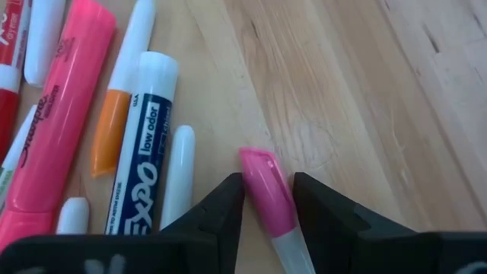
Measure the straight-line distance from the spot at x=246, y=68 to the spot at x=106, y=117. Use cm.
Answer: The distance is about 6.1 centimetres.
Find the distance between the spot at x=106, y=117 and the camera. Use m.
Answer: Somewhere near 0.097 metres.
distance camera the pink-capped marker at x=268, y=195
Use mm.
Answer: Roughly 93 millimetres from the viewpoint.
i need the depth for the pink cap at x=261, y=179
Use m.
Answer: I'd estimate 0.094 metres.
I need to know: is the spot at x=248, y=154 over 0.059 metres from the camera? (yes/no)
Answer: yes
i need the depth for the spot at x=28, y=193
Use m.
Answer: Looks like 0.093 metres.
